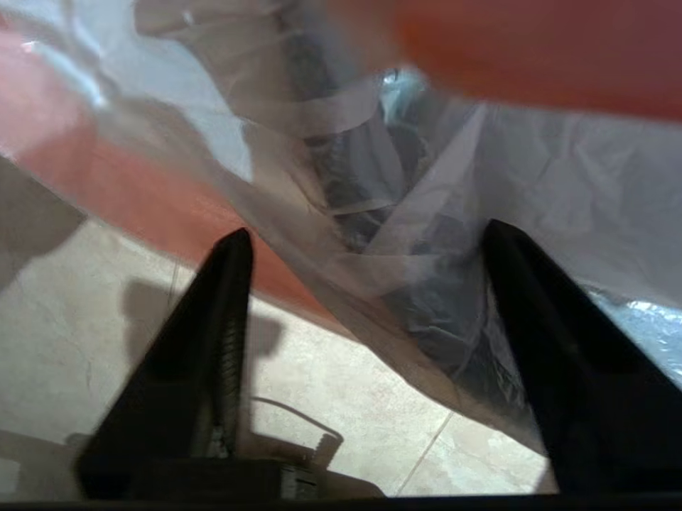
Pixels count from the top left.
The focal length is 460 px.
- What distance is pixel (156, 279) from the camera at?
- 16.6 inches
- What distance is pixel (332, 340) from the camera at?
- 17.7 inches
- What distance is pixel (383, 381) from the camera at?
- 18.6 inches
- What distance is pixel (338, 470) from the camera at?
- 21.1 inches
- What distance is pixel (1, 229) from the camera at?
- 15.7 inches
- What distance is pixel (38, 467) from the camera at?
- 21.6 inches
